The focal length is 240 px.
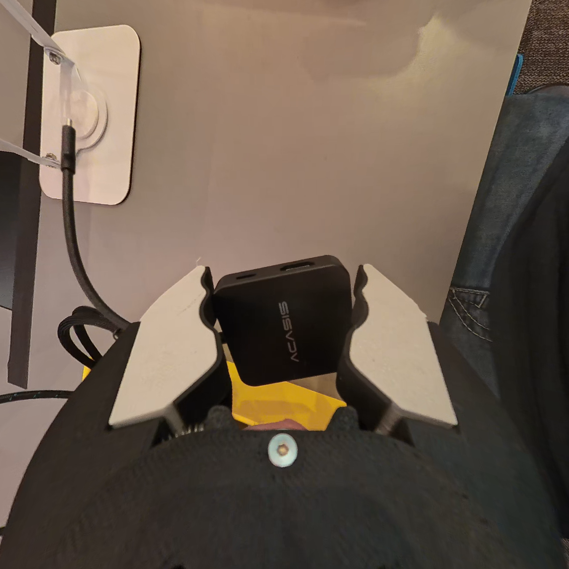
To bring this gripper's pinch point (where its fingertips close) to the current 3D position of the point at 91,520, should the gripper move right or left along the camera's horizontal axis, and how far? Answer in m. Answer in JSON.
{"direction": "left", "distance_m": 0.033}

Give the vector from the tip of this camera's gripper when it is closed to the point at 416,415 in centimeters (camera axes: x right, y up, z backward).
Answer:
(3.2, -4.3, 8.4)

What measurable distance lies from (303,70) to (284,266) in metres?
0.269

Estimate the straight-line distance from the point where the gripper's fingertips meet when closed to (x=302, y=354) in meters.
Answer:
0.052

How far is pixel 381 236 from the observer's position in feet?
0.821

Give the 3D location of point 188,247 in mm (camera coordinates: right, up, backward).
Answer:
(-125, 48, -310)

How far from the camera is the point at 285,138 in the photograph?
0.269 meters

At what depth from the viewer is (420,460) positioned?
0.047 meters

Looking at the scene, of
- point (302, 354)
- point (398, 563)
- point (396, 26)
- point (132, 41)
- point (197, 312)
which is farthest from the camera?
point (132, 41)

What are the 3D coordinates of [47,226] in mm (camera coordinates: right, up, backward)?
(-367, 89, -371)

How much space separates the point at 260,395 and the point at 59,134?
1.503ft

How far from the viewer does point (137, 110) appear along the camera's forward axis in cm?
31.5

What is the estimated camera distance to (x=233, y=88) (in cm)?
28.0

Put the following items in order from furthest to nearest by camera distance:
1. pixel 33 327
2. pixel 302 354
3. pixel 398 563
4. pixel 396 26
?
pixel 33 327 > pixel 396 26 > pixel 302 354 > pixel 398 563

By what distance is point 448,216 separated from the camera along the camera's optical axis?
23.3 centimetres

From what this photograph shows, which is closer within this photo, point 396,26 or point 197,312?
point 197,312

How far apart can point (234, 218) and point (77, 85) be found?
29.6 cm

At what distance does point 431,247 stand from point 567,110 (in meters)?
0.207

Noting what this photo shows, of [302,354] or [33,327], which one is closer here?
[302,354]

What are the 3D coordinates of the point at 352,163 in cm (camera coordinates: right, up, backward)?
(7.2, 12.8, -25.2)

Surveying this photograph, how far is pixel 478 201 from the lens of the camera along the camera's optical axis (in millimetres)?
257

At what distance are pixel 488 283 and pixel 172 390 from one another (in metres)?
0.295

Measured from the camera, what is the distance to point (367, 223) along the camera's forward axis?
0.253 meters

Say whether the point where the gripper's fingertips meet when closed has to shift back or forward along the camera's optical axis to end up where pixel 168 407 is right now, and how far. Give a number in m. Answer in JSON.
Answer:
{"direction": "back", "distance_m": 0.083}

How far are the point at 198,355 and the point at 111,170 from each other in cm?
37.6

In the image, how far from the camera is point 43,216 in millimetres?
372

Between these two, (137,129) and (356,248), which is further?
(137,129)
